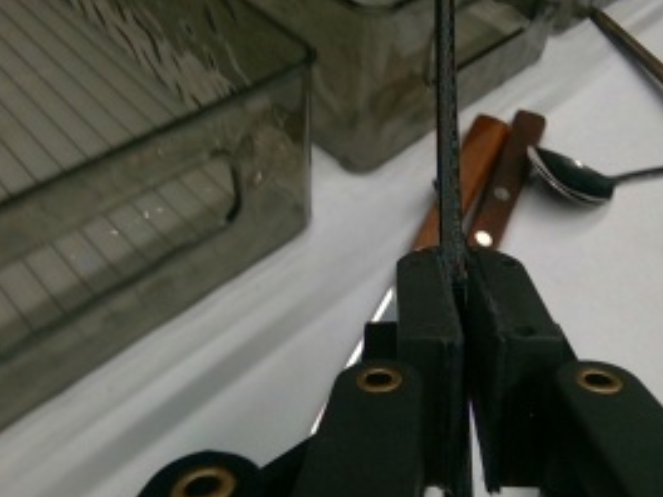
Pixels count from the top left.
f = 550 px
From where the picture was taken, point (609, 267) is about 0.213 m away.
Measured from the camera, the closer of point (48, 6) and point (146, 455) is point (146, 455).
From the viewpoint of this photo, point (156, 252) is 0.169 m away.
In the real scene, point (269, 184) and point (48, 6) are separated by 0.203 m, point to point.
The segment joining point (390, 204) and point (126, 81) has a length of 0.140 m.
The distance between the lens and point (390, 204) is 0.231 m.
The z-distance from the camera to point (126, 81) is 0.272 m.
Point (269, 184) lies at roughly 0.185 m from the camera.
